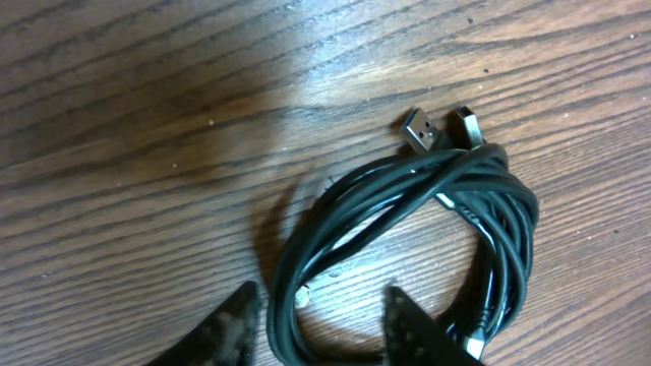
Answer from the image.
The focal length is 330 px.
Checking: how far is the surface at (530, 150) from the surface at (216, 195)? Answer: roughly 13.3 centimetres
Which object, the surface at (216, 195) or the surface at (493, 285), has more distance to the camera? Answer: I'd go with the surface at (493, 285).
Using depth, how far is the surface at (432, 183) from the surface at (60, 206)? Answer: About 12.1 centimetres apart.
